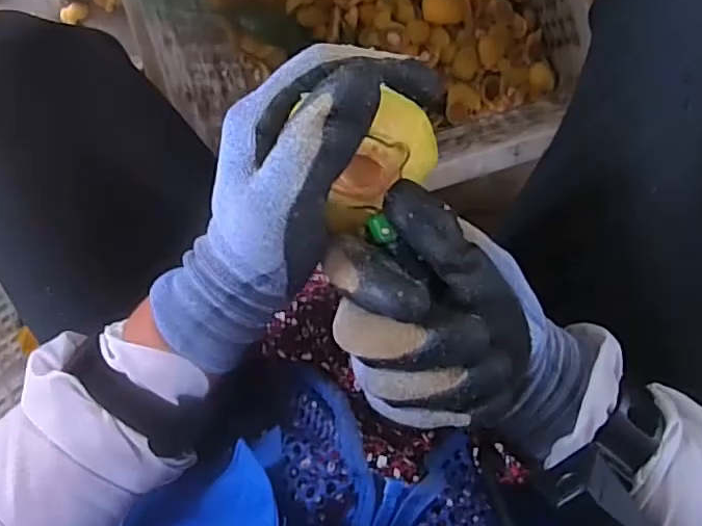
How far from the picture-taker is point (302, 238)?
0.839 ft

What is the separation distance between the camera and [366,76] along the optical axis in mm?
231

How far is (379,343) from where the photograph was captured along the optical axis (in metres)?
0.258

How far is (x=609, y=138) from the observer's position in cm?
31.8

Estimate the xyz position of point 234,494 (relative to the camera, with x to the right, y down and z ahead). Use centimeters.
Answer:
(-4.9, 10.7, 27.6)

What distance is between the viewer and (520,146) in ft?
1.526

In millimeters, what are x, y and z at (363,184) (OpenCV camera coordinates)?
(6, -32, 264)

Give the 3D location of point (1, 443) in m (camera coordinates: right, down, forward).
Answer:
(-0.162, 0.092, 0.266)

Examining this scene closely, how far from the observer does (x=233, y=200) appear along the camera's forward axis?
0.844ft

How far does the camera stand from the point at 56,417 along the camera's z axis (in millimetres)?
267

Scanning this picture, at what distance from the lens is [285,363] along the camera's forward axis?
0.327m

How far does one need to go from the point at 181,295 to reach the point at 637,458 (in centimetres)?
24.0

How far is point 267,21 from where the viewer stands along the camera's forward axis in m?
0.632

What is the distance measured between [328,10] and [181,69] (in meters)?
0.206
